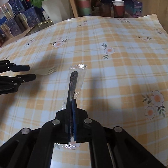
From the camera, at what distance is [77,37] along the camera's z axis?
12.54 inches

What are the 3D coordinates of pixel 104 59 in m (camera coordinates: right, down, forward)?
(0.054, -0.062, 0.241)

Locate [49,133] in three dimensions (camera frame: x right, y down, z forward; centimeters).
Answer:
(-2.5, 3.8, 6.3)

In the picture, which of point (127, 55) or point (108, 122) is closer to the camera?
point (108, 122)

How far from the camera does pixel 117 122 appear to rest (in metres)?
0.157

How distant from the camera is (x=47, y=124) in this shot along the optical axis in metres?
0.073

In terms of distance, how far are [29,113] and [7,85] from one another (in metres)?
0.081

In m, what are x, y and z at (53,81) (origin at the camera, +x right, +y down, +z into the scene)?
(-0.072, -0.005, 0.225)

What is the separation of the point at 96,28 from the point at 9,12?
71.4 cm

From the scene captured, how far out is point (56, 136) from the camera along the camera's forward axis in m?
0.068

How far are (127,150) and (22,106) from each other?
23.2 cm

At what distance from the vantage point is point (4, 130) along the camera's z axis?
0.533 ft

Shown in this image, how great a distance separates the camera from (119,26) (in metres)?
0.335

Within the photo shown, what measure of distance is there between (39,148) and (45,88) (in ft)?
0.609

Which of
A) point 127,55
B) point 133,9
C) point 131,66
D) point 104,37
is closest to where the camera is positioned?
point 131,66

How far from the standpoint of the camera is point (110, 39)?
0.932 ft

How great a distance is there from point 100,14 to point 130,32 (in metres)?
0.261

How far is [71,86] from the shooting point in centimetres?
14.0

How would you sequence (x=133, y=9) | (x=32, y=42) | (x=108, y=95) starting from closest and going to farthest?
(x=108, y=95) → (x=32, y=42) → (x=133, y=9)

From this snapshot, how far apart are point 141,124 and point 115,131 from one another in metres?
0.117

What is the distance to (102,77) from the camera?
0.699ft

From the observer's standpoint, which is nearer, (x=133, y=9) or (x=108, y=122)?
(x=108, y=122)

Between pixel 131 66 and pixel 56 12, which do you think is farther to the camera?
pixel 56 12
